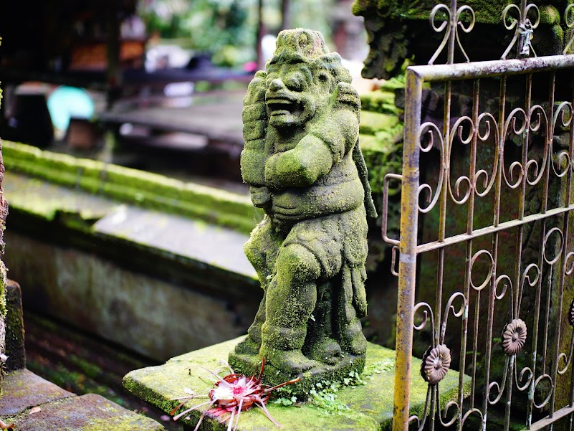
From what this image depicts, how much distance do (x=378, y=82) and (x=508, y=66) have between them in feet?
6.85

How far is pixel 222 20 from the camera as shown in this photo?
53.9 ft

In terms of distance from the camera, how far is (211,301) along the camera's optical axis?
18.4 ft

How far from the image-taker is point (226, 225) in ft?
18.4

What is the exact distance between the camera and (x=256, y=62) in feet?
35.6

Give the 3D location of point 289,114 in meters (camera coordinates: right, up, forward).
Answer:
(0.01, 0.43, 3.21)

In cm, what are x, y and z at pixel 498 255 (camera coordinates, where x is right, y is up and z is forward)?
(112, -21, 404)

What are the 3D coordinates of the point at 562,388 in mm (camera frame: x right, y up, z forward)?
(1386, -868, 3829)

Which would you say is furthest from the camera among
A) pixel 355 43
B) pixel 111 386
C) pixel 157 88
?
pixel 355 43

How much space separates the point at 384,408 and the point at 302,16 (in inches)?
615

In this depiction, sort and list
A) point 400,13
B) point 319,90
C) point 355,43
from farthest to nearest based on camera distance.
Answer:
point 355,43
point 400,13
point 319,90

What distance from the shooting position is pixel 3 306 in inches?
124

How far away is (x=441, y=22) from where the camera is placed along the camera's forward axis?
12.7 feet

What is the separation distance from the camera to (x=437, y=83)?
167 inches

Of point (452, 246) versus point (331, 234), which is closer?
point (331, 234)

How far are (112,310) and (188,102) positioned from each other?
880 centimetres

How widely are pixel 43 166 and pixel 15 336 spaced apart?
3.21m

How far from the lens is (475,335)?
313cm

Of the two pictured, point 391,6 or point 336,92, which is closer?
point 336,92

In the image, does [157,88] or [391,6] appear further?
[157,88]

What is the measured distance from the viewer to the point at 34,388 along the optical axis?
13.1ft

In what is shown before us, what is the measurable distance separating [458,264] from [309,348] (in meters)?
1.28

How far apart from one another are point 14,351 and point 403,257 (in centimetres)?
244
